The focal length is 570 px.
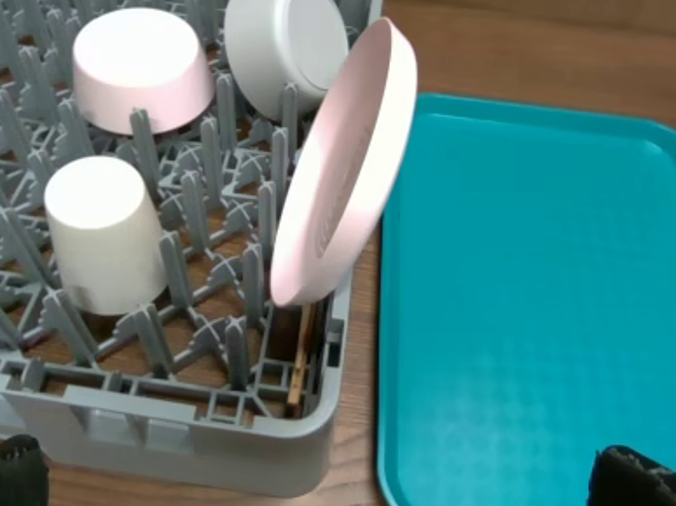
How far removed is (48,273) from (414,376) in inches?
10.75

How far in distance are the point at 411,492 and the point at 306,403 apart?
88 mm

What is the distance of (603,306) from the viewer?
45.7 cm

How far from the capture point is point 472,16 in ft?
2.252

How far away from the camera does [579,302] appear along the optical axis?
0.457m

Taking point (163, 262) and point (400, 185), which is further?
point (400, 185)

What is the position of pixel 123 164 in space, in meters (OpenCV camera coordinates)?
(-0.131, -0.054, 0.344)

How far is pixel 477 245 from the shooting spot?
1.578 feet

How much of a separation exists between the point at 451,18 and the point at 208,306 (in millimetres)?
470

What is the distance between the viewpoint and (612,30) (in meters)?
0.697

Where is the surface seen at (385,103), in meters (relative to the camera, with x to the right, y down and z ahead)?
(0.023, -0.072, 0.276)

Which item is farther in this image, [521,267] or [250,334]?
[521,267]

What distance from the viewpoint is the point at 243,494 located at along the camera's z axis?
0.349 m

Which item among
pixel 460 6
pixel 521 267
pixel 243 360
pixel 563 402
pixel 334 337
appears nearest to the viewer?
pixel 334 337

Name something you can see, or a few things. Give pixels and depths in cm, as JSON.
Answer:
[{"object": "teal tray", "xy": [566, 334], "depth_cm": 43.8}]

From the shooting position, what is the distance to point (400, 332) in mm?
425

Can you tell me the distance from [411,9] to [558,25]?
17.9 centimetres

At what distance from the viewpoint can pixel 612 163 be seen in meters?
0.556
